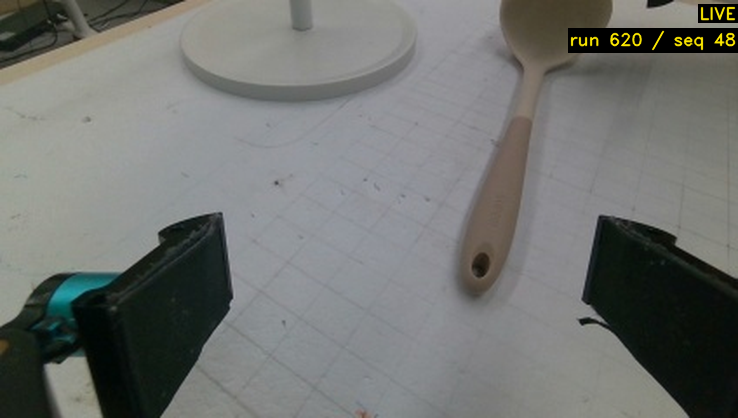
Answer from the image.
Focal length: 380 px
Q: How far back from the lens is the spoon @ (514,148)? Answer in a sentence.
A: The spoon @ (514,148) is at a depth of 9.3 in.
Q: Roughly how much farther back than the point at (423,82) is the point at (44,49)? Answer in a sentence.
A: Relative to the camera, the point at (44,49) is deeper than the point at (423,82) by 52.7 in.
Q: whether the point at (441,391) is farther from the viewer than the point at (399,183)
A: no
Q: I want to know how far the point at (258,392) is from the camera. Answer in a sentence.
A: Along the camera's viewing axis, the point at (258,392) is 5.9 in out.
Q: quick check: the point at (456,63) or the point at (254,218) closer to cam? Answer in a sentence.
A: Looking at the point at (456,63) and the point at (254,218), the camera sits closer to the point at (254,218).
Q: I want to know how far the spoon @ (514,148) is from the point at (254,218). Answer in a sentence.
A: The distance from the spoon @ (514,148) to the point at (254,218) is 6.4 in.
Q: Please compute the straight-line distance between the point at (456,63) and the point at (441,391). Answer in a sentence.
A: Measured in 3D, the distance from the point at (456,63) to the point at (441,391) is 10.9 in.
